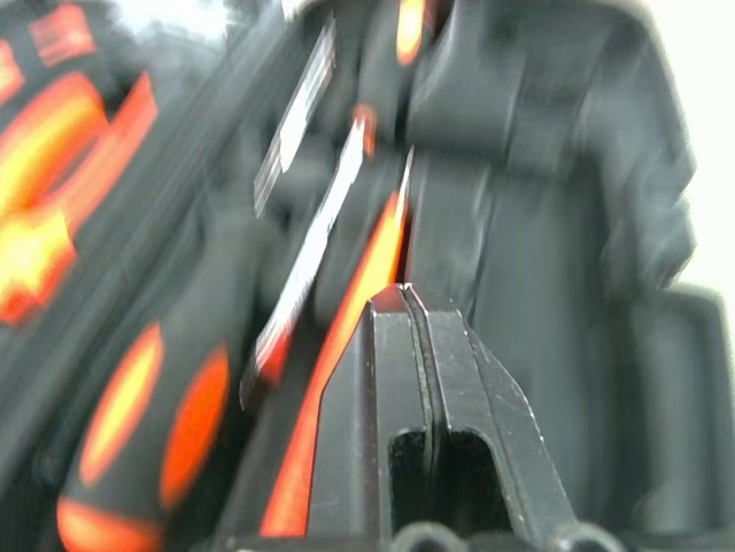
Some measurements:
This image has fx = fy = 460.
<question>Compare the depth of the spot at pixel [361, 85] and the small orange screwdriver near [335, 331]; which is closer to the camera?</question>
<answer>the small orange screwdriver near [335, 331]</answer>
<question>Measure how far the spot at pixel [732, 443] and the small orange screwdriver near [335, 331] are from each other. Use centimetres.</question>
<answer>approximately 8.6 centimeters</answer>
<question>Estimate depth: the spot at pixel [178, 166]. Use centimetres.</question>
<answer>approximately 14.1 centimeters</answer>
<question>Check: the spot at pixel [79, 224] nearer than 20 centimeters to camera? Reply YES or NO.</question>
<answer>YES</answer>
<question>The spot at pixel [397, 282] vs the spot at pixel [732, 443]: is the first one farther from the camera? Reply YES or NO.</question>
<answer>YES</answer>
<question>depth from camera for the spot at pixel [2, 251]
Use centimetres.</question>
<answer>approximately 12.5 centimeters</answer>
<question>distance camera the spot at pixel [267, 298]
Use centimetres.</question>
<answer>approximately 12.2 centimeters</answer>
